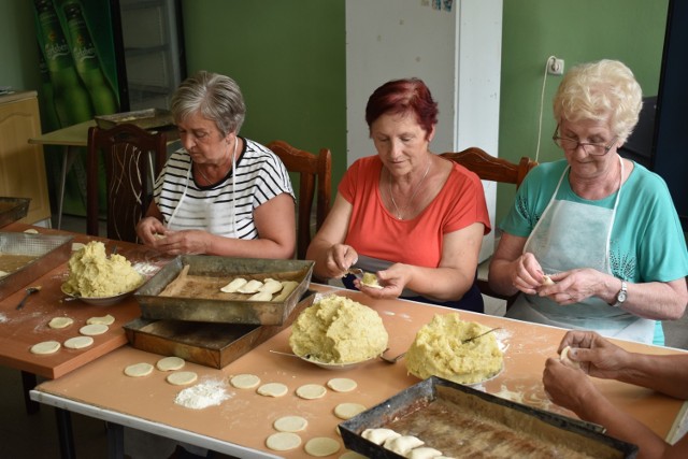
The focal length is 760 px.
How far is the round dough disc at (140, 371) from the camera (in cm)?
191.0
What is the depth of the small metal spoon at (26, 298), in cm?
238.3
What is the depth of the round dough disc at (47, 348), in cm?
199.8
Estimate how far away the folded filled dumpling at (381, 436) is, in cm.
150.5
